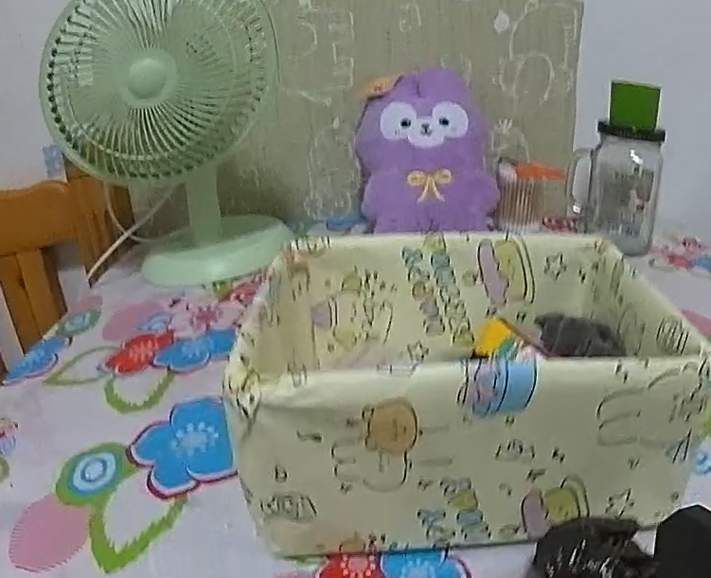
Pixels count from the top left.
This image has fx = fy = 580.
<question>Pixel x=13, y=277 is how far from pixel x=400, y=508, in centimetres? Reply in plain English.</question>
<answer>It comes to 74.5 centimetres.</answer>
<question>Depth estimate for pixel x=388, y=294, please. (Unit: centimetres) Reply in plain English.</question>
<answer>It's 34.5 centimetres away.</answer>
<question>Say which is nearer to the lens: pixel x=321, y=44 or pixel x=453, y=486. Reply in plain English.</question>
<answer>Pixel x=453, y=486, it seems.</answer>
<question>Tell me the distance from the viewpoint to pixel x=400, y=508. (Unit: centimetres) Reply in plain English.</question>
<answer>It's roughly 22.5 centimetres from the lens.</answer>
